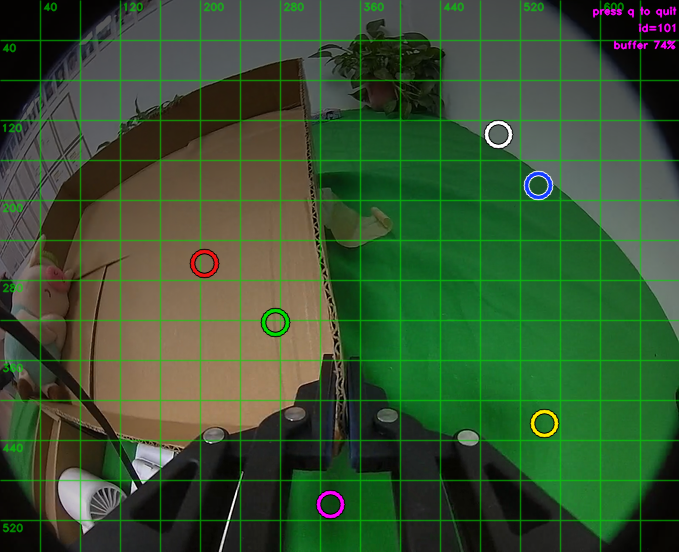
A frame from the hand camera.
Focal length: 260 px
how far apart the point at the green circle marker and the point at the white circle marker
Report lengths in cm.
66.8 cm
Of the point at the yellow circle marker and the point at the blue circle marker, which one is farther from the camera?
the point at the blue circle marker
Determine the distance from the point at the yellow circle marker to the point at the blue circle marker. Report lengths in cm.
40.7 cm
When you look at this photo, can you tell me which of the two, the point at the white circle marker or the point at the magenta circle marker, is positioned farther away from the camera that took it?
the point at the white circle marker
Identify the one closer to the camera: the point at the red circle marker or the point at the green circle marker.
the point at the green circle marker
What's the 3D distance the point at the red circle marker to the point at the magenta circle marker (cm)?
18.1 cm
